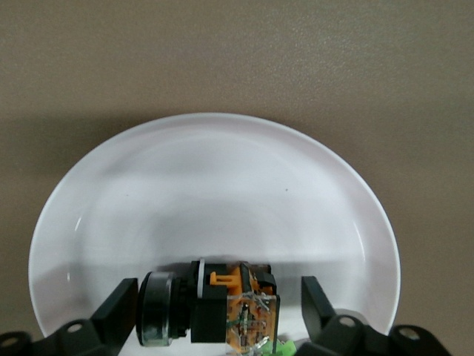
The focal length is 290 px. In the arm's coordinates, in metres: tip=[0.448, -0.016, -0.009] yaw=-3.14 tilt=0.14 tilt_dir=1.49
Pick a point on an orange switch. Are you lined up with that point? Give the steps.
Orange switch: pixel (211, 302)
Where the gripper would land: (219, 283)
Gap right in the image ≈ -0.001 m
Gap up in the image ≈ 0.013 m (as if seen from straight overhead; perspective puts the point's pixel below the landing spot)
Image right, in the arm's axes = (cos(yaw), sin(yaw)) = (cos(-3.14), sin(-3.14)) = (-1.000, -0.002)
Image up, in the arm's axes = (-sin(yaw), cos(yaw)) = (0.002, -1.000)
Move = gap right × image right + gap up × image up = -0.001 × (-1.000, -0.002) + 0.013 × (0.002, -1.000) = (0.001, -0.013) m
Target = tip + move = (0.448, -0.016) + (0.001, -0.013) = (0.449, -0.029) m
Length of the move = √(0.001² + (-0.013)²) = 0.013 m
Lined up (within 0.02 m)? 0.013 < 0.02, so yes
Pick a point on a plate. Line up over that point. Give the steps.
Plate: pixel (222, 185)
Where the gripper would land: (219, 283)
Gap right in the image ≈ 0.004 m
Gap up in the image ≈ 0.059 m
Image right, in the arm's axes = (cos(yaw), sin(yaw)) = (cos(-3.14), sin(-3.14)) = (-1.000, -0.002)
Image up, in the arm's axes = (-sin(yaw), cos(yaw)) = (0.002, -1.000)
Move = gap right × image right + gap up × image up = 0.004 × (-1.000, -0.002) + 0.059 × (0.002, -1.000) = (-0.004, -0.059) m
Target = tip + move = (0.448, -0.016) + (-0.004, -0.059) = (0.444, -0.075) m
Length of the move = √((-0.004)² + (-0.059)²) = 0.059 m
Already lined up (within 0.02 m)? 0.059 ≥ 0.02, so no
